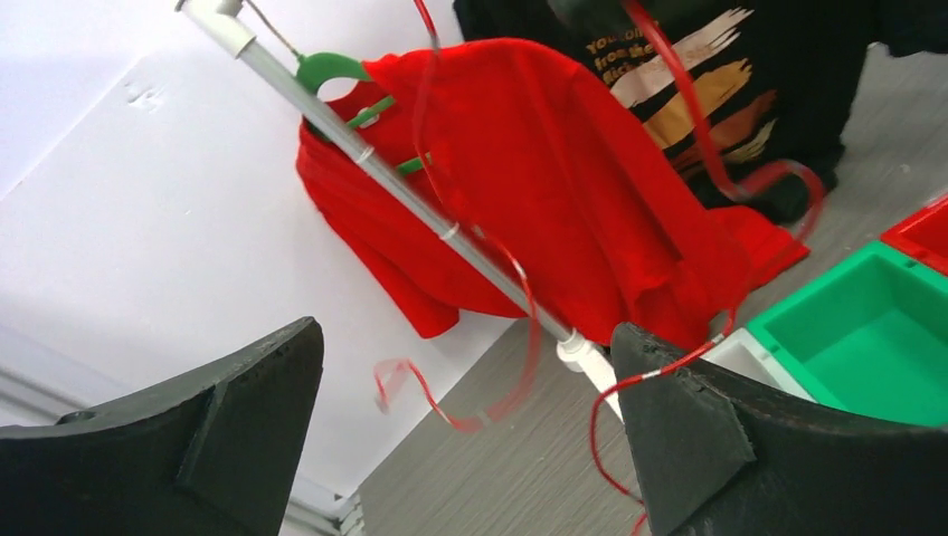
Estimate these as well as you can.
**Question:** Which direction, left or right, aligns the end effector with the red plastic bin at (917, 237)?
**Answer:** Right

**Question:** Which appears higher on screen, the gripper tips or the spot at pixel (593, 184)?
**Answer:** The spot at pixel (593, 184)

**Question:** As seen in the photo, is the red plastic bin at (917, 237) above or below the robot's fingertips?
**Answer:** Above

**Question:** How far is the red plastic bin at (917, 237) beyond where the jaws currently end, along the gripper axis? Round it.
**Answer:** 7 inches

